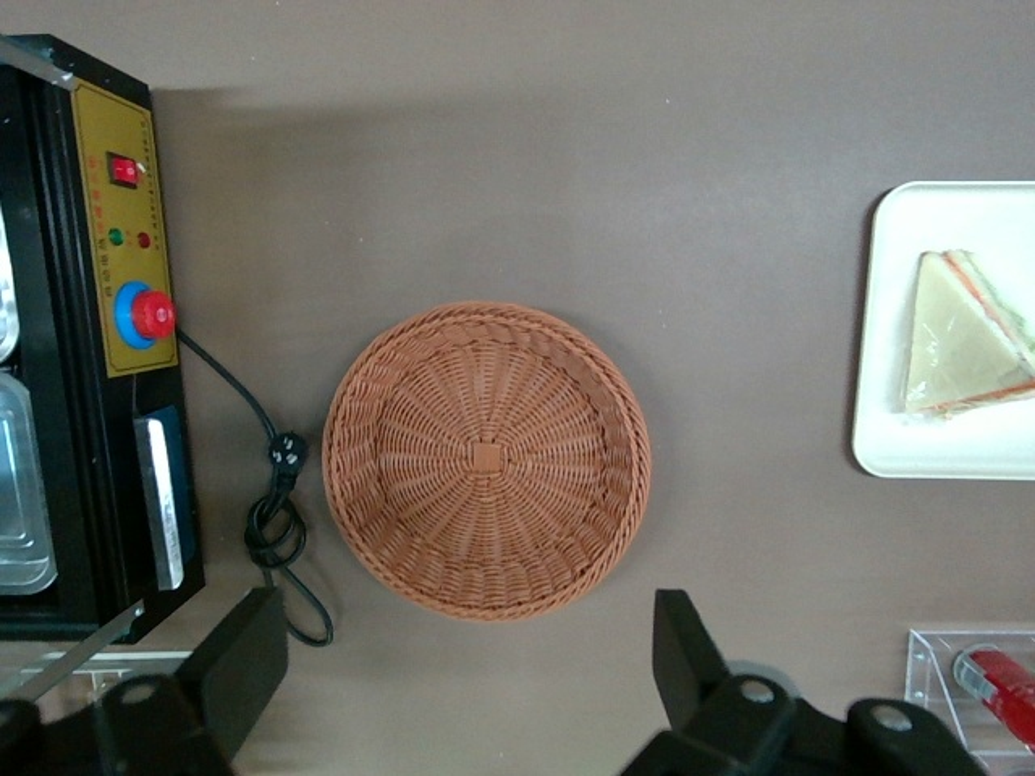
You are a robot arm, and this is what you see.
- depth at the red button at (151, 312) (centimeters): 53
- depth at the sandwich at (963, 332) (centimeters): 56
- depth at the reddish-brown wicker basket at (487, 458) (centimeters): 59
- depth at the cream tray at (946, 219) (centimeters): 55
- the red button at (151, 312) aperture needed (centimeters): 4
